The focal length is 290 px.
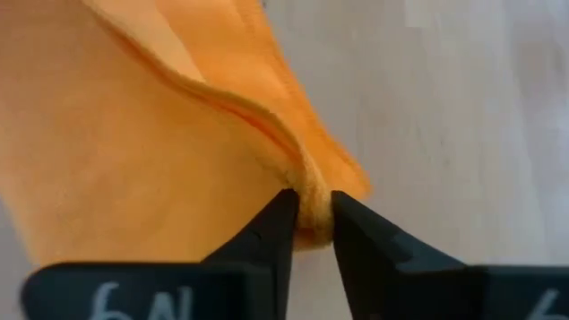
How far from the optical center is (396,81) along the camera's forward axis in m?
0.210

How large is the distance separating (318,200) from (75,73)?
0.140m

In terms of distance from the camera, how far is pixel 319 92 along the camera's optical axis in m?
0.192

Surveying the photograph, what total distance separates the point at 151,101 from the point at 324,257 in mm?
128

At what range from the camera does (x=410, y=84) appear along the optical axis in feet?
0.696

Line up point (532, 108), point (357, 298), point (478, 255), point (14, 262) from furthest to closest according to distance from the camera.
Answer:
point (532, 108) > point (478, 255) > point (14, 262) > point (357, 298)

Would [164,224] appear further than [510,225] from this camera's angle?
No

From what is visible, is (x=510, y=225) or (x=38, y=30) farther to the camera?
(x=510, y=225)

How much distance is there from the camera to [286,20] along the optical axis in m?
0.198

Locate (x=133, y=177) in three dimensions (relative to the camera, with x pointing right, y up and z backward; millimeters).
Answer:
(-75, -8, -143)

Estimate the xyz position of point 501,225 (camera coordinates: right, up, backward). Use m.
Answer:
(0.154, -0.046, -0.204)

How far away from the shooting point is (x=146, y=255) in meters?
0.141

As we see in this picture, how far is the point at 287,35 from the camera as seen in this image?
19.6cm

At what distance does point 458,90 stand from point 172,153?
8.30 inches

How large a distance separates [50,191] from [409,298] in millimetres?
158

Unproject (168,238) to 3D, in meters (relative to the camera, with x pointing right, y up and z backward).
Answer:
(-0.057, -0.039, -0.143)

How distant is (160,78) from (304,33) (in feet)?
0.333

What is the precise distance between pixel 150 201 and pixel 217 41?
9.1cm

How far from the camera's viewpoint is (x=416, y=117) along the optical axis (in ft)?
0.678

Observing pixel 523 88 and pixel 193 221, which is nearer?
pixel 193 221

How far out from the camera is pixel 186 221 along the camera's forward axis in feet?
0.477

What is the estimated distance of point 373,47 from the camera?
212 millimetres

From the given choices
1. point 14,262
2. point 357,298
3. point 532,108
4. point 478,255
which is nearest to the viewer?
point 357,298
